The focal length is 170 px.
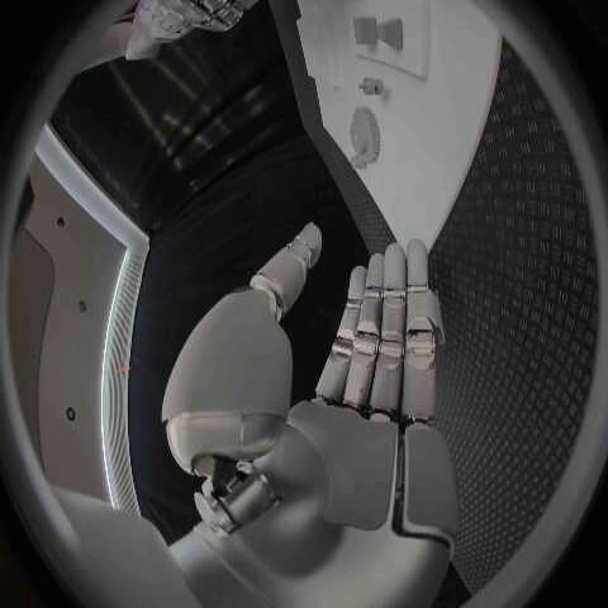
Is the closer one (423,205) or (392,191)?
(423,205)

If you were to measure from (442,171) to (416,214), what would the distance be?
5.9 cm

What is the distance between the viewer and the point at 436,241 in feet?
0.424

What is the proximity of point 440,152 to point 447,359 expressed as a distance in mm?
162

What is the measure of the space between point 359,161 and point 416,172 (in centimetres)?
11.2

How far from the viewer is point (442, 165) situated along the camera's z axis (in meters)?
0.088

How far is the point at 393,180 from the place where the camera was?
0.167 m

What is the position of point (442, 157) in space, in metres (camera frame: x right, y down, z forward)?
(0.100, -0.087, 0.085)

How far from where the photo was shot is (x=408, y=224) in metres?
0.170

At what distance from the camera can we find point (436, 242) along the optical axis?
0.130m

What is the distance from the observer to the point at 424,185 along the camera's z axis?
11.8 cm

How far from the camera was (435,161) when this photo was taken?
0.309ft

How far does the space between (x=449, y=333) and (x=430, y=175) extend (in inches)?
4.86

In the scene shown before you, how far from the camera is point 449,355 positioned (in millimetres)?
145

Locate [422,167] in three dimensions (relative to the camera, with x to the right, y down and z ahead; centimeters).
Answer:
(10.0, -9.5, 11.1)

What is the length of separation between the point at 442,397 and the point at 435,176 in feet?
0.647

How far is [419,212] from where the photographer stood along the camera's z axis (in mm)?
141

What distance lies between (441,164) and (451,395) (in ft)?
0.616

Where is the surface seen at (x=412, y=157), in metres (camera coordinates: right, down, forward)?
(0.096, -0.108, 0.118)

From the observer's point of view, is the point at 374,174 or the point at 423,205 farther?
the point at 374,174
